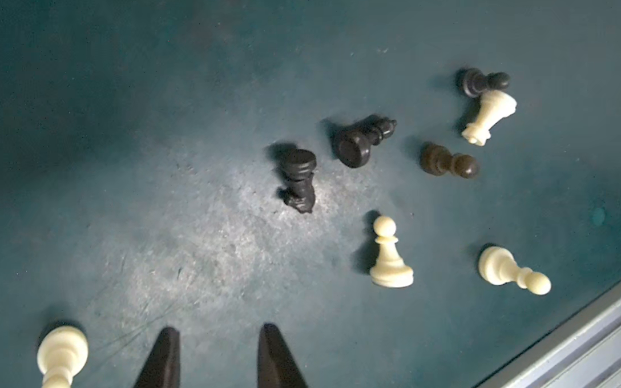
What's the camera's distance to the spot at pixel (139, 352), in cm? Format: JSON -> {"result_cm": 17.9}
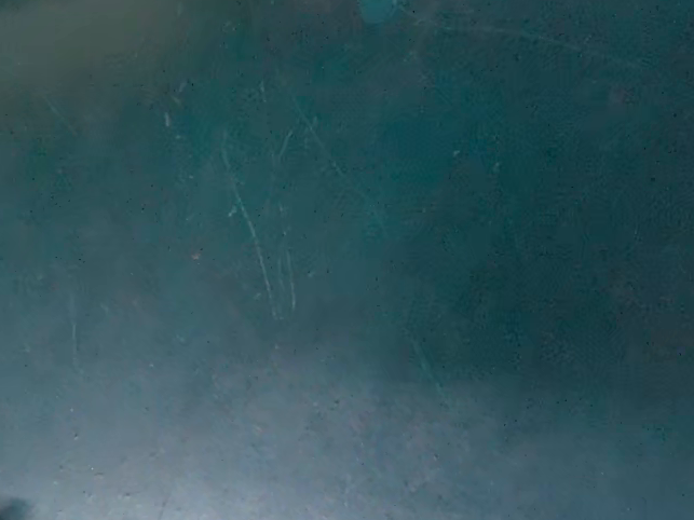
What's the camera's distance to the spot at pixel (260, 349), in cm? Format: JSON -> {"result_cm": 20.6}
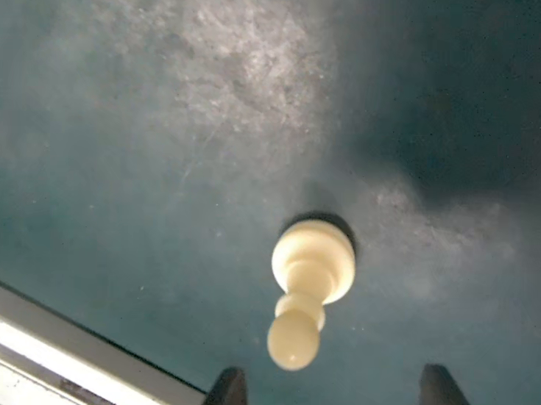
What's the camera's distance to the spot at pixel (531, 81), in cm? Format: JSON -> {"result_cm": 10.1}
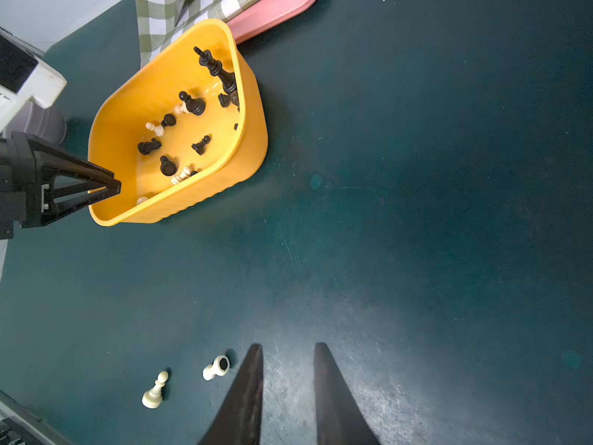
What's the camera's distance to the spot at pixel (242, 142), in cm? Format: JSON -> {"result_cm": 22.6}
